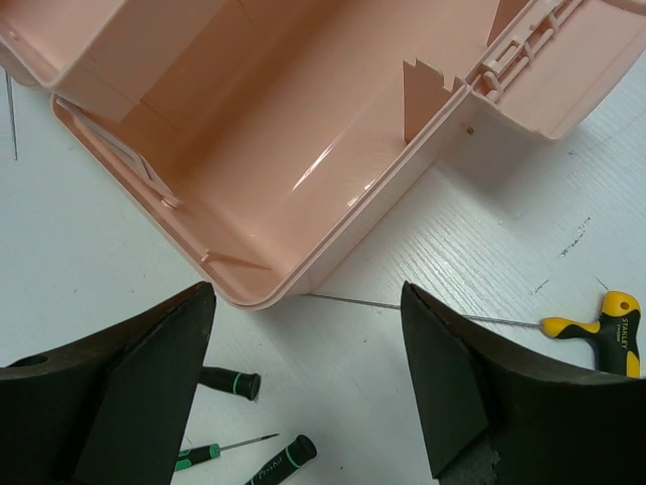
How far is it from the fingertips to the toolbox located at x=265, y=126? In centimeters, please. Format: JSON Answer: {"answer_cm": 23.5}
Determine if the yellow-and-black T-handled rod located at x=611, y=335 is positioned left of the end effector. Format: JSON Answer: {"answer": false}
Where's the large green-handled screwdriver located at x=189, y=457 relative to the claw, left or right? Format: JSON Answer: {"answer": "left"}
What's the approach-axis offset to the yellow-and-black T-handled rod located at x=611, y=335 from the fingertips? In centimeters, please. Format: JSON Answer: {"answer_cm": 3.3}
